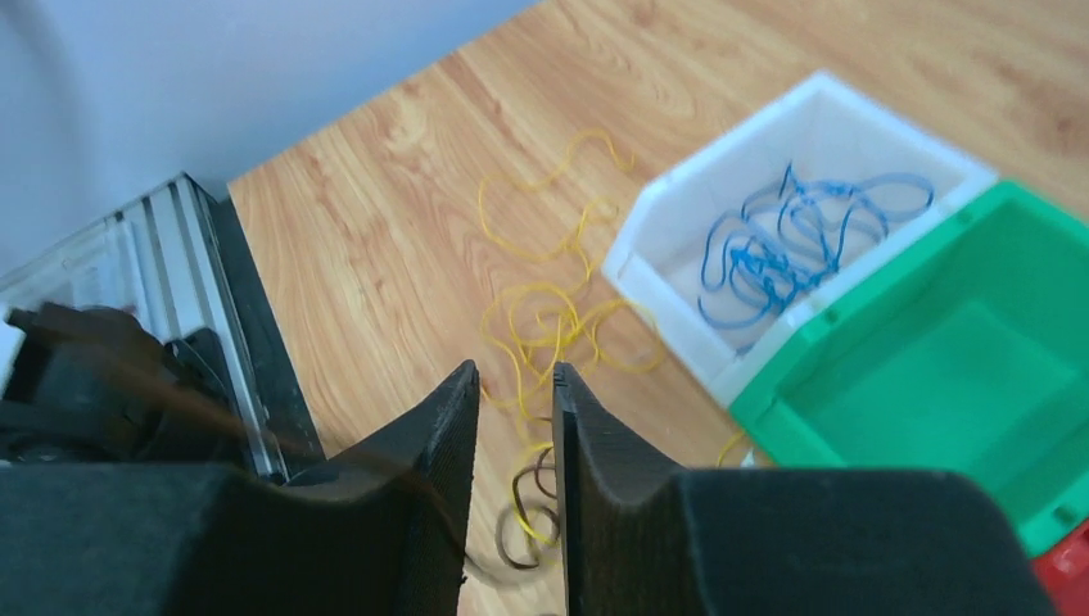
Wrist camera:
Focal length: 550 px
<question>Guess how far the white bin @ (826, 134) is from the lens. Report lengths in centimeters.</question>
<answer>about 35.2 cm</answer>
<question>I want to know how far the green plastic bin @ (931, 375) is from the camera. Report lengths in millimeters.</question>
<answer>about 318 mm</answer>
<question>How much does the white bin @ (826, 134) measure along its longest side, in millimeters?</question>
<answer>about 181 mm</answer>
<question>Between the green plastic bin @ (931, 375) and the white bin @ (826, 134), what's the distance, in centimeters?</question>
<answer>about 16.1 cm</answer>
